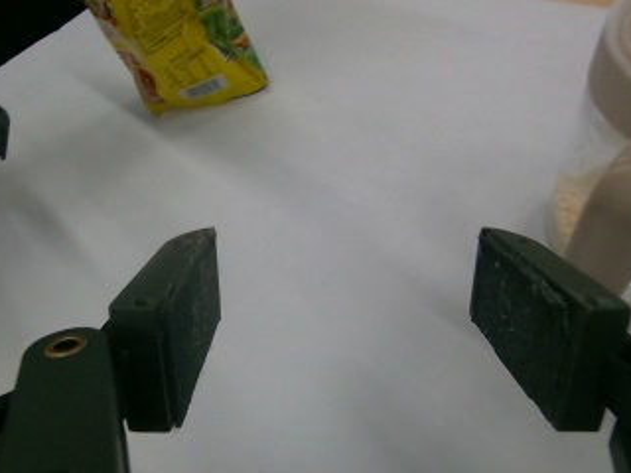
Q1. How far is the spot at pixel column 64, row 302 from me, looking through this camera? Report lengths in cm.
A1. 24.0 centimeters

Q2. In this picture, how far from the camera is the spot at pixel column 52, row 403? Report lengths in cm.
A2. 5.5 centimeters

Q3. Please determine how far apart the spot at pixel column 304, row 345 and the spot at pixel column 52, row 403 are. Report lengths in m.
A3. 0.139 meters

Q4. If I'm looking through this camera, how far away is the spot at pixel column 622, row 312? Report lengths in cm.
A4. 6.7 centimeters

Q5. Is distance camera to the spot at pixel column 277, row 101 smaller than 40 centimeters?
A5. yes

